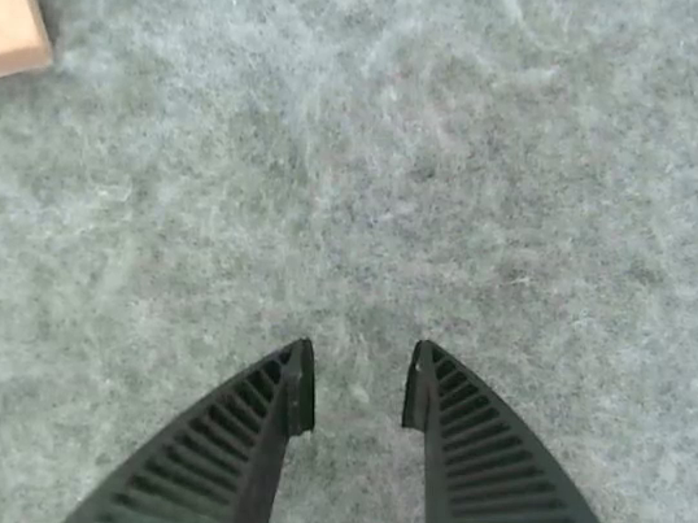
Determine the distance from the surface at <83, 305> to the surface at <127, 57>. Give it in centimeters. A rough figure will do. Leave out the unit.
6

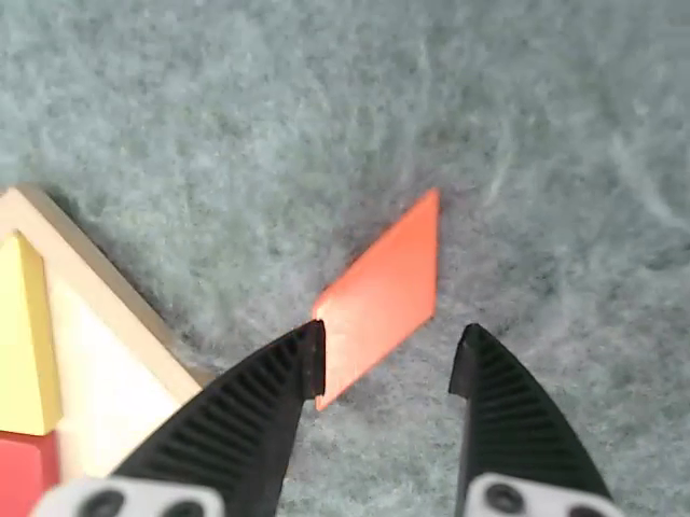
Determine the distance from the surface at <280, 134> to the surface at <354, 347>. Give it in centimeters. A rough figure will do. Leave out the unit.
7

